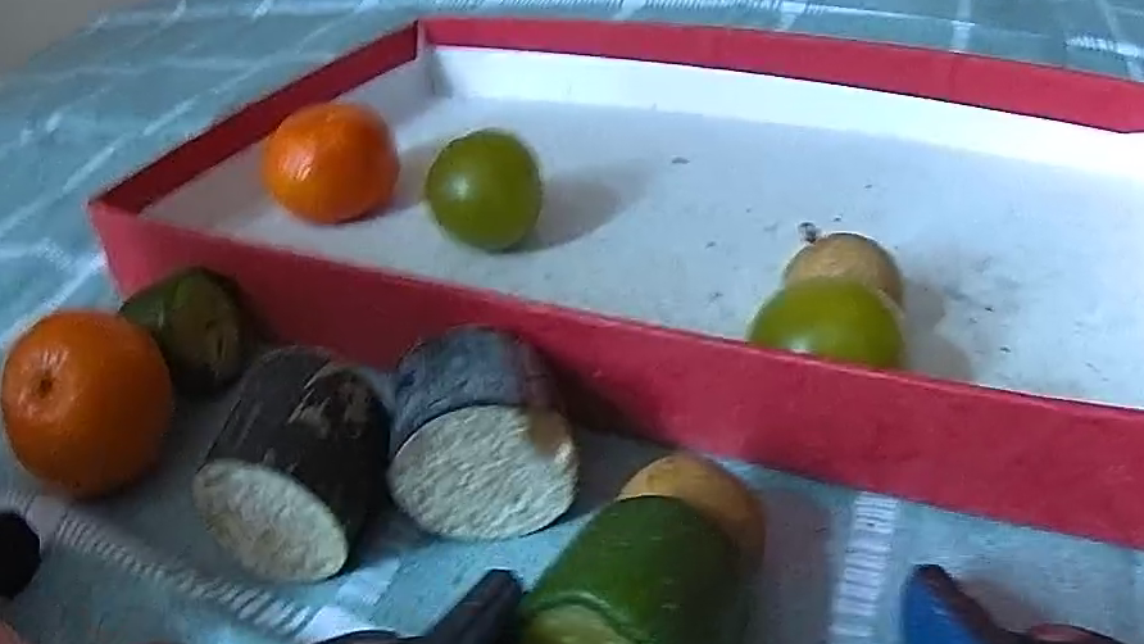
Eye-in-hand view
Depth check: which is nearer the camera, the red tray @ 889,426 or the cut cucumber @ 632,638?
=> the cut cucumber
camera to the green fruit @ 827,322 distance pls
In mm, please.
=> 188 millimeters
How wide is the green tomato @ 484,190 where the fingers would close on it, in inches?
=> 1.3 inches
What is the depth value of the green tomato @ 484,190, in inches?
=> 10.1 inches
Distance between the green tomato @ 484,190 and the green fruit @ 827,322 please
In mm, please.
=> 116 millimeters
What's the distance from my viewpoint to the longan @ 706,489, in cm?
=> 16.1 centimeters
